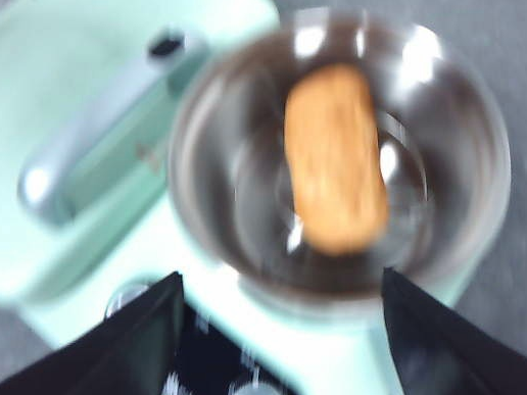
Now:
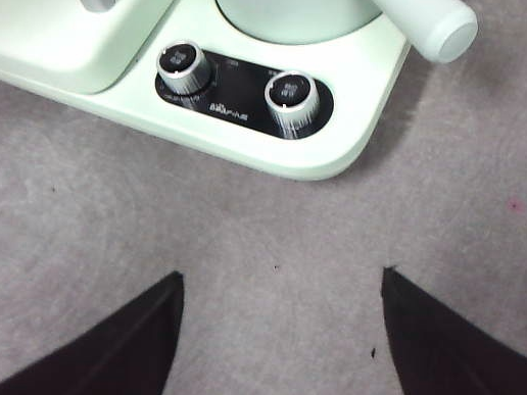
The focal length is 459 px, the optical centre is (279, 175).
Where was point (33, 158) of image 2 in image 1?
out of view
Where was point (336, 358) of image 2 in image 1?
out of view
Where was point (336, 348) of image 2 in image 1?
out of view
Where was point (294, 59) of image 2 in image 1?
[275, 348]
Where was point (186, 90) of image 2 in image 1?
hidden
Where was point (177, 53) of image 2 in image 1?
hidden
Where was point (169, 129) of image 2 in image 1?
hidden
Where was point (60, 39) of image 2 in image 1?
out of view
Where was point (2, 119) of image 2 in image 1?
out of view
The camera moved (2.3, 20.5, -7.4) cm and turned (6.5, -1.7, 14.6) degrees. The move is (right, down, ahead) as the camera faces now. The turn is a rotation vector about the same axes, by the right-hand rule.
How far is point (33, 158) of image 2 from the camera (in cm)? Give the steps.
Match in image 1: out of view, so can't triangulate
Estimated depth: about 40.0 cm
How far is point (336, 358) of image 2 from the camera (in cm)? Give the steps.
Match in image 1: out of view, so can't triangulate
Estimated depth: about 28.3 cm
